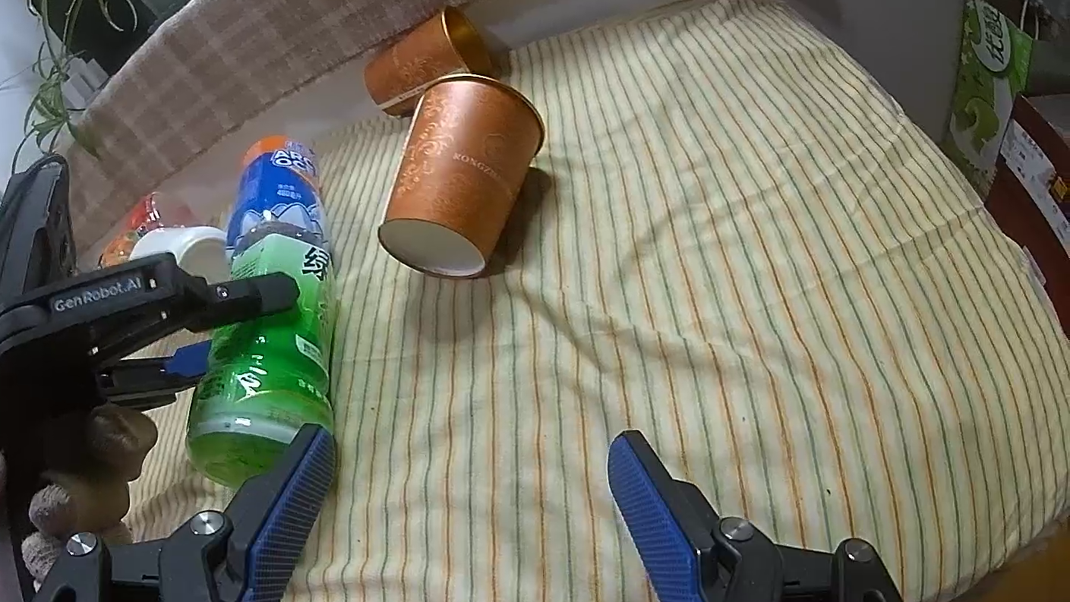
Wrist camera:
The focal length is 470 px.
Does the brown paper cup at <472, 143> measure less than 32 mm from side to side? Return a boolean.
false
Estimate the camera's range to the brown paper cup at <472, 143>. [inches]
around 8.0 in
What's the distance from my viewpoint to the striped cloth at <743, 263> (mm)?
around 168 mm
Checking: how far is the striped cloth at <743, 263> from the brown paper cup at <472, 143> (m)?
around 0.129 m
